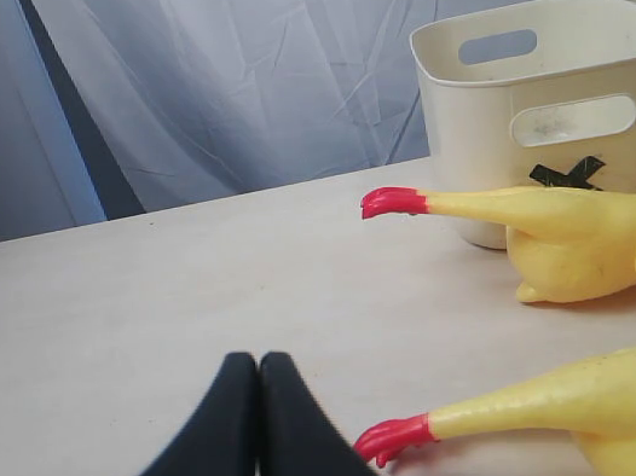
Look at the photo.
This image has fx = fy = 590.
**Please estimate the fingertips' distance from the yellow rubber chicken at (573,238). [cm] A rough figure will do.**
33

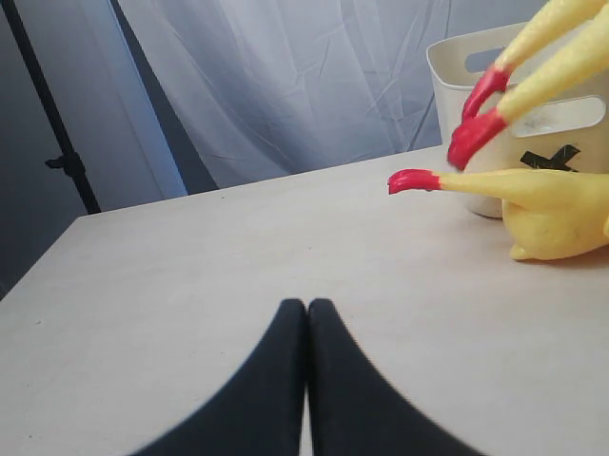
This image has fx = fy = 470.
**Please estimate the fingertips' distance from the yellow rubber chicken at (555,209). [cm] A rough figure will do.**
33

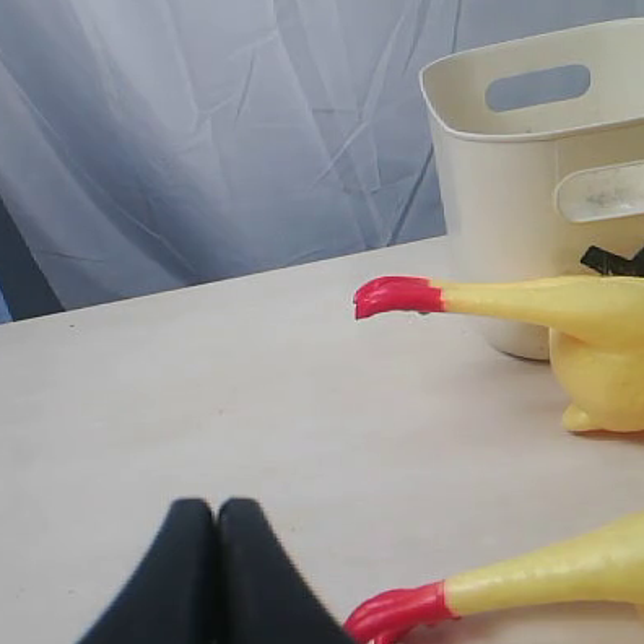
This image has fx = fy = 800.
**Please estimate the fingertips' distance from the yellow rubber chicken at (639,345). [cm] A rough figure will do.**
33

